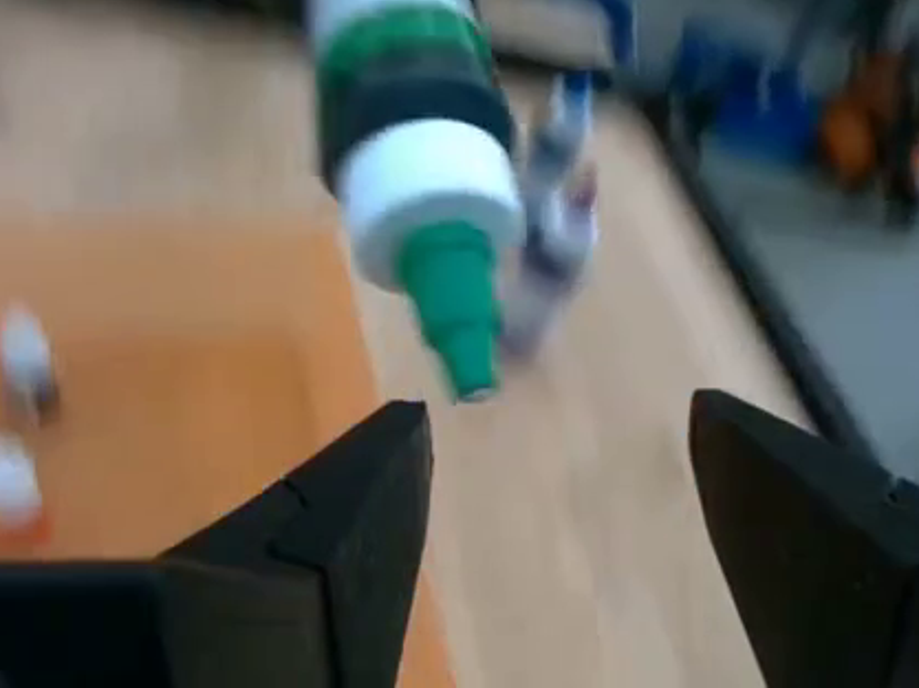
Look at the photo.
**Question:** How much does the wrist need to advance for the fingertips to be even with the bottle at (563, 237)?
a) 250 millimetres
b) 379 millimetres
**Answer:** a)

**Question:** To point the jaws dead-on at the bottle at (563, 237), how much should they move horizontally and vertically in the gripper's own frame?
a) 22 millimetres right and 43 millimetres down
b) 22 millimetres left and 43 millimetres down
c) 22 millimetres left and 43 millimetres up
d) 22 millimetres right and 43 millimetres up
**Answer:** a)

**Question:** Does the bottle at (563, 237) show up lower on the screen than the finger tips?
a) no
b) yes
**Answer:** a)

